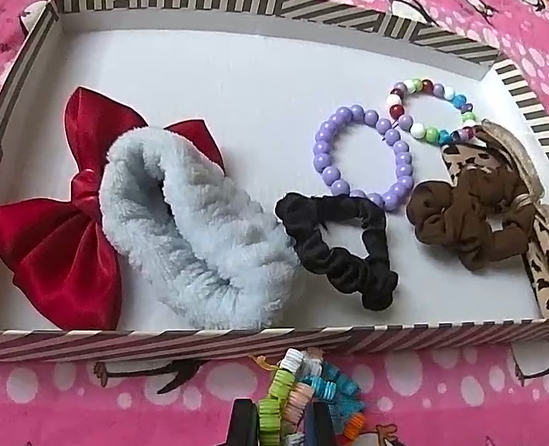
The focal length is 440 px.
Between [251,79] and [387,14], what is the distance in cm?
11.3

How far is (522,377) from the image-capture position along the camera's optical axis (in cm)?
18.7

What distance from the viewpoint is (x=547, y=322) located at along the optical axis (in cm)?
16.6

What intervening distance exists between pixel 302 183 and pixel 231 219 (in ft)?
0.261

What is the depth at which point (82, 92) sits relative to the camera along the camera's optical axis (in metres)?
0.173

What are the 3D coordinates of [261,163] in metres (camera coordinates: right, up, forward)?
(-0.006, 0.030, 0.222)

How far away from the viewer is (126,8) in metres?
0.256

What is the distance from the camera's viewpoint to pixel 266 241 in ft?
0.496

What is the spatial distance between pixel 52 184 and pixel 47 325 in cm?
6.9

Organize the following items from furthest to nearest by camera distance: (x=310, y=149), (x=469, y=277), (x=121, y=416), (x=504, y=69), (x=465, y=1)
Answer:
(x=465, y=1)
(x=504, y=69)
(x=310, y=149)
(x=469, y=277)
(x=121, y=416)

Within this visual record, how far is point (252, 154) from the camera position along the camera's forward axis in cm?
22.4

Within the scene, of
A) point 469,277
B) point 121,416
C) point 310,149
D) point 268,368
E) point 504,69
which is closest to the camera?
point 121,416

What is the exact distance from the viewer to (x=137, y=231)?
140mm

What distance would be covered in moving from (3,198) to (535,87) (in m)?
0.426

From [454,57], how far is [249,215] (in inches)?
9.82

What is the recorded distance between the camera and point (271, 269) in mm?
140

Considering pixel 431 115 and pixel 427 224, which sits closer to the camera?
pixel 427 224

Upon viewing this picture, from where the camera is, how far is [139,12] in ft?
0.852

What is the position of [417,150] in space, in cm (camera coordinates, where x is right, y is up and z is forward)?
(8.5, 4.6, 25.7)

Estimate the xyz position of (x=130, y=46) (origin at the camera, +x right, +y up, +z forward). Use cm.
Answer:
(-9.0, 11.6, 25.9)

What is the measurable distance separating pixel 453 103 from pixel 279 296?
0.232 metres

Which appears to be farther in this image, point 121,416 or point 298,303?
point 298,303
